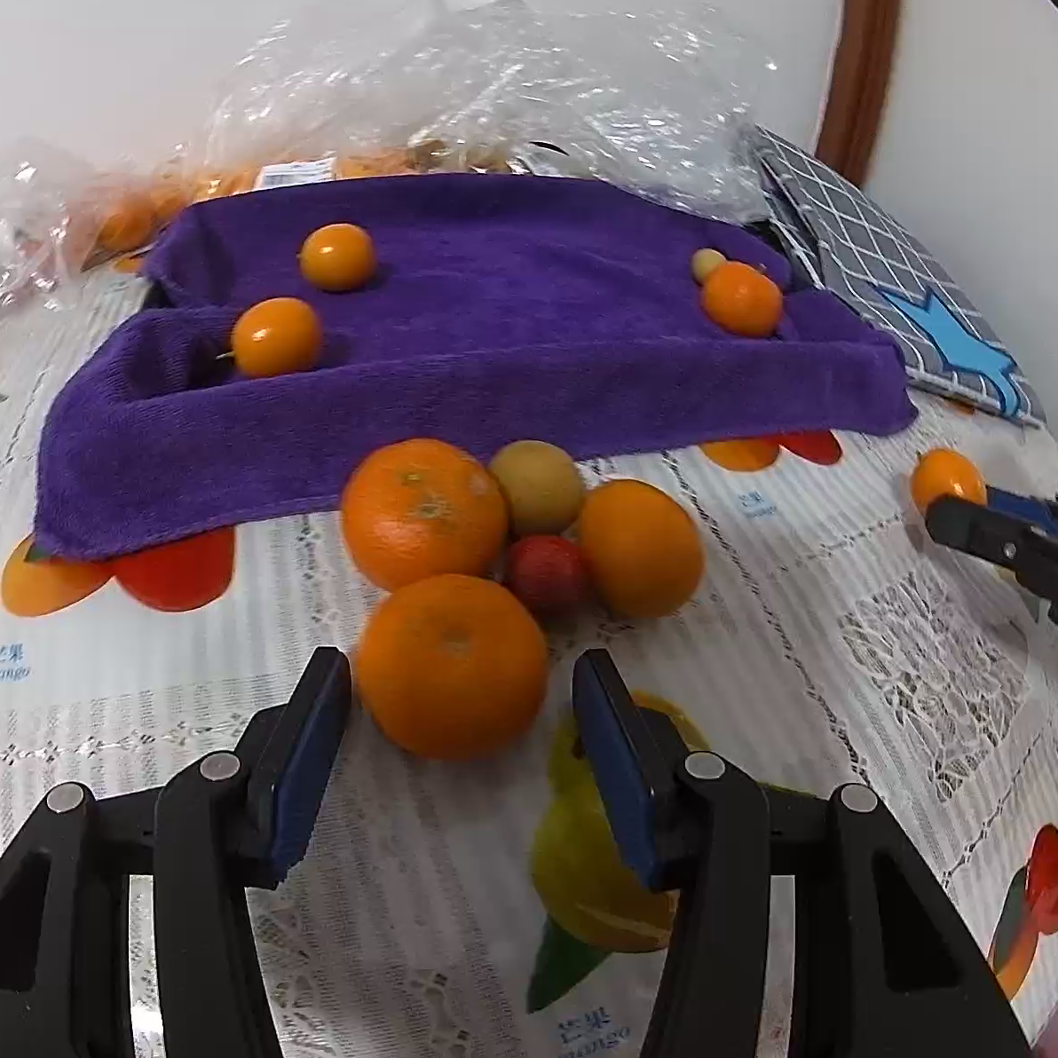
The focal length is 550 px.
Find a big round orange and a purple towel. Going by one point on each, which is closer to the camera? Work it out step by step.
Big round orange: at (453, 660), depth ≈ 10.1 cm
Purple towel: at (522, 308), depth ≈ 23.4 cm
Comparison: 10.1 < 23.4
Closer: big round orange
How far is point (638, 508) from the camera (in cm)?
13.1
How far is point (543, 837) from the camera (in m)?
0.102
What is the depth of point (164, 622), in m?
0.130
